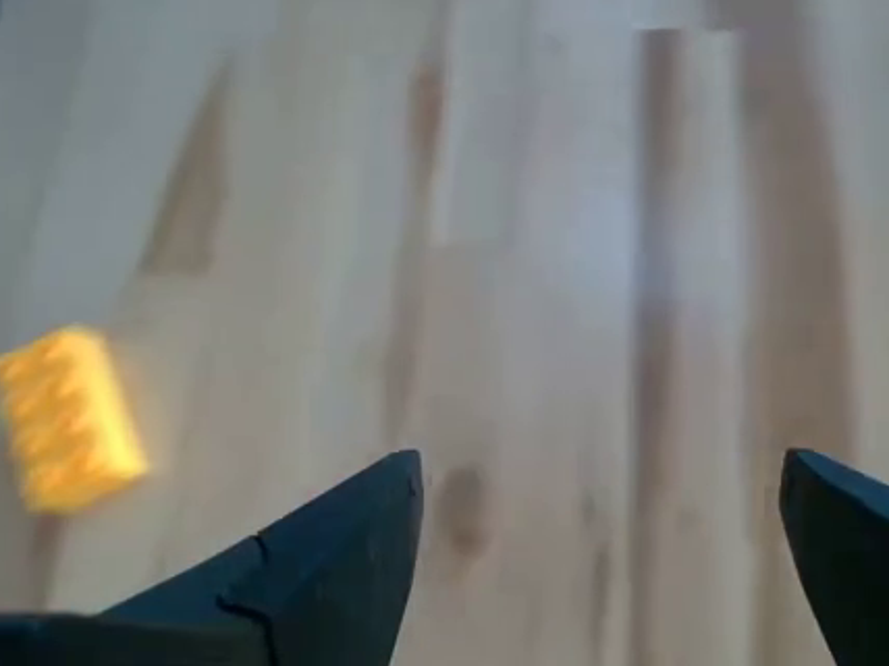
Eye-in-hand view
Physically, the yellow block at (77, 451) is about 6.6 centimeters in length.
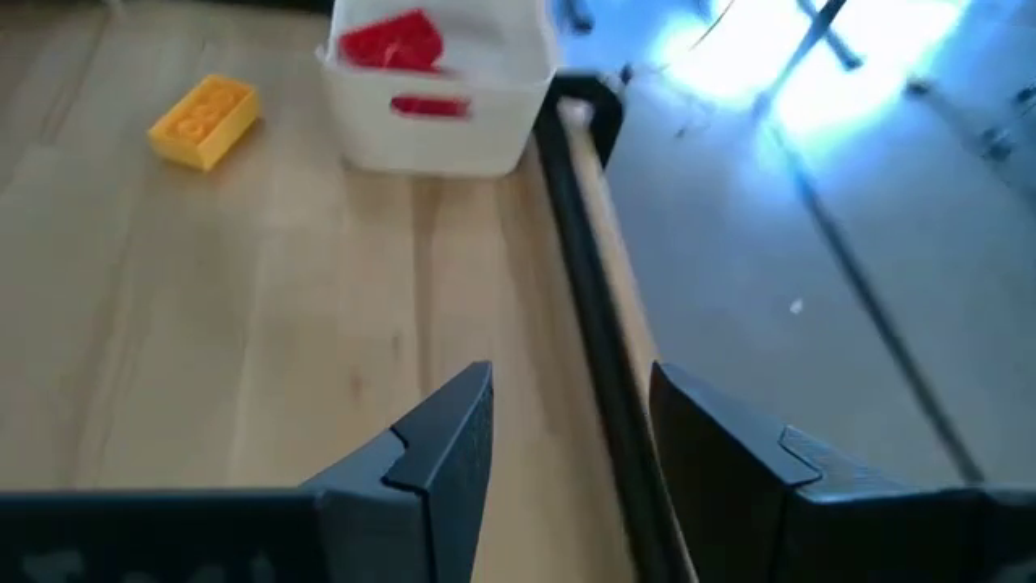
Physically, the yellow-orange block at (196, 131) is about 6.8 centimeters in length.
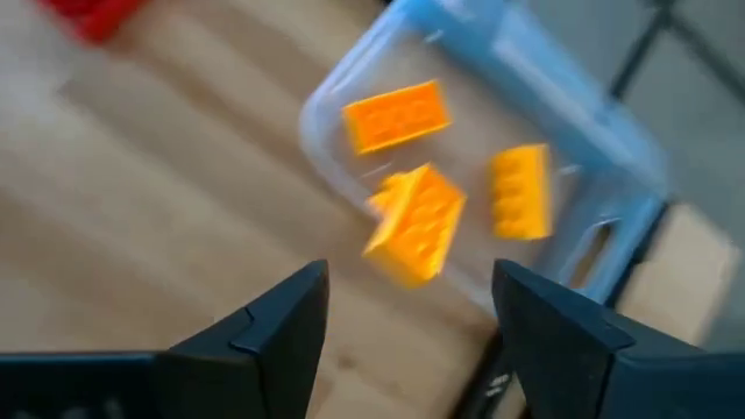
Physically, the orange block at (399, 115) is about 6.8 centimeters in length.
